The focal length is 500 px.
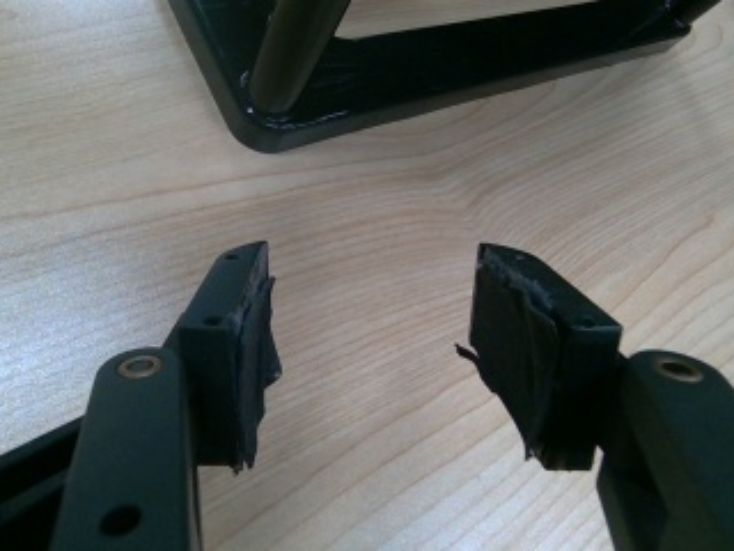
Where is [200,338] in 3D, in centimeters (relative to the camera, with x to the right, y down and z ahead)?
(-2.4, 0.9, 7.0)

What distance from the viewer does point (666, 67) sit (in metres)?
0.283

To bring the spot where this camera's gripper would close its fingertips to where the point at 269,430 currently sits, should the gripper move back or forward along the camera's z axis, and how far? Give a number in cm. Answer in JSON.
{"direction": "forward", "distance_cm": 1.9}

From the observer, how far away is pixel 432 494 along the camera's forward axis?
0.146 m

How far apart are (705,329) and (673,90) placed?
0.134 m

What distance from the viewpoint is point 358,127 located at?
6.86 inches

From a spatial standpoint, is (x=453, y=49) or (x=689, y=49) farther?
(x=689, y=49)

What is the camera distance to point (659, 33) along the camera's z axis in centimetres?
26.8

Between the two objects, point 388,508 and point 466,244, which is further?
point 466,244

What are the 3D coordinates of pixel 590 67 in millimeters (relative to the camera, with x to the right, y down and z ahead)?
(106, -99, 247)

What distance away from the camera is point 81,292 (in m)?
0.121

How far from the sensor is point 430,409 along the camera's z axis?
0.155 meters

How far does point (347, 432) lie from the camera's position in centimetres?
14.1

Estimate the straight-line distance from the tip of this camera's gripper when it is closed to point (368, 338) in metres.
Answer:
0.045

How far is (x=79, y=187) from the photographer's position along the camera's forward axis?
0.423 feet

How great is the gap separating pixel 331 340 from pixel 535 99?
0.150m

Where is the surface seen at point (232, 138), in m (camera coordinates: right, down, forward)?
(-0.043, -0.043, 0.154)

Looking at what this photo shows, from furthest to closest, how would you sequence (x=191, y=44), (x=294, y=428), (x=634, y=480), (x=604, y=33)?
1. (x=604, y=33)
2. (x=191, y=44)
3. (x=294, y=428)
4. (x=634, y=480)

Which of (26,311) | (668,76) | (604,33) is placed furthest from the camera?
(668,76)

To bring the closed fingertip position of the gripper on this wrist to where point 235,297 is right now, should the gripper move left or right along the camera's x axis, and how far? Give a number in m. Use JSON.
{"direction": "left", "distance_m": 0.021}

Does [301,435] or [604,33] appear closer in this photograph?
[301,435]

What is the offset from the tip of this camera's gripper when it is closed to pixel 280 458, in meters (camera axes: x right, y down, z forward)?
(-0.023, 0.046, 0.019)

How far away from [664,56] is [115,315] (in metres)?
0.309

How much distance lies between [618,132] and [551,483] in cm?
16.7

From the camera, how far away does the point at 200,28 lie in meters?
0.150

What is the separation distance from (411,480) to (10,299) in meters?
0.117

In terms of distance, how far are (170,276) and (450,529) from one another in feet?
0.352
